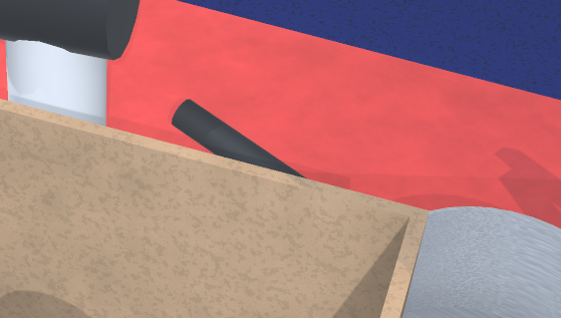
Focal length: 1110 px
Which sits in front relative to the camera, the surface at x=273, y=135 or the pot at x=489, y=313?
=> The pot at x=489, y=313
Could you check if the surface at x=88, y=279 is closer to the camera than 0.95m? Return a boolean.
=> True
At what distance from the camera does the surface at x=60, y=89 appear, in m? No need to be exact.
=> About 0.74m
Which has the larger depth value, the surface at x=128, y=156 or the surface at x=518, y=56?
=> The surface at x=518, y=56
Given the surface at x=138, y=59 and the surface at x=312, y=300, return the one farther from the camera.
=> The surface at x=138, y=59
Using depth, how far is the surface at x=518, y=56 from the surface at x=138, y=59, in m? No need to be exact.
=> About 1.82m
